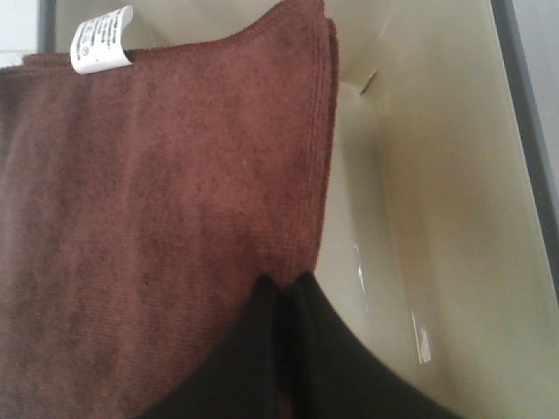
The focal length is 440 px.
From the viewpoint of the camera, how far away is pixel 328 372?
73 mm

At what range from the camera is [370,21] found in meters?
0.357

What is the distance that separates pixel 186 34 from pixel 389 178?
0.223 meters

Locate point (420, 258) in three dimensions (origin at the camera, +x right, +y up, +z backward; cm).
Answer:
(12.3, -5.6, -38.2)

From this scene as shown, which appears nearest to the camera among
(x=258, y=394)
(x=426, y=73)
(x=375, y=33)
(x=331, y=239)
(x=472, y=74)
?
(x=258, y=394)

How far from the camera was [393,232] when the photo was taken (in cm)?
41.8

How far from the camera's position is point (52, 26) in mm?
235

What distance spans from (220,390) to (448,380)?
368mm

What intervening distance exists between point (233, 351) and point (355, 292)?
342 millimetres

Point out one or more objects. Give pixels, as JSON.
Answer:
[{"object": "brown towel", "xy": [157, 217]}, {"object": "small white tag", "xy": [100, 39]}]

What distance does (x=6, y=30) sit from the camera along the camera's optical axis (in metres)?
0.438

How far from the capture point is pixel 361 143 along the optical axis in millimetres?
431

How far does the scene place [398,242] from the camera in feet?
1.357

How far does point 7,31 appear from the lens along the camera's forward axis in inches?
17.25

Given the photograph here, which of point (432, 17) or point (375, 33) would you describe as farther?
point (375, 33)

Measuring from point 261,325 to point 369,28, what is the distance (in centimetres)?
33.1

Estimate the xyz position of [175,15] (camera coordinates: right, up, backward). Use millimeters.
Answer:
(-79, 135, -331)
